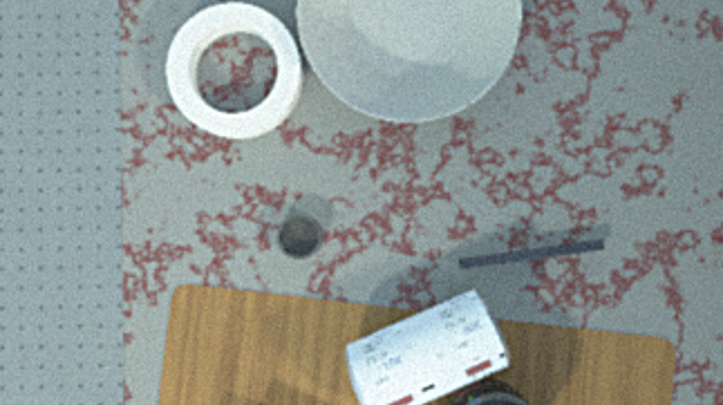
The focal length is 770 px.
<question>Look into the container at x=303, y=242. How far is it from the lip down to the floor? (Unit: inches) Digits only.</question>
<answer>0.5</answer>
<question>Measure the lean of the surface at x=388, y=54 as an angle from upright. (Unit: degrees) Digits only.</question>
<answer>90</answer>
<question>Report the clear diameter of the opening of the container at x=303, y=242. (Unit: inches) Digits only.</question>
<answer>1.3</answer>
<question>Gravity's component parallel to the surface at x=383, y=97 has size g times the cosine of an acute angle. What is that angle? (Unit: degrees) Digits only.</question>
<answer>49</answer>
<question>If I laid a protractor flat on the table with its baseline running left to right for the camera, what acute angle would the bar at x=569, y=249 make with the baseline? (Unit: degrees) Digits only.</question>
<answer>8</answer>
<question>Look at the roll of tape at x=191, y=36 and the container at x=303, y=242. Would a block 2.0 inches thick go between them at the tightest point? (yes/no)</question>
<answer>Yes</answer>
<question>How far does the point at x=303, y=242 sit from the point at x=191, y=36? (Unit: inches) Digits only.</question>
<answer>7.8</answer>
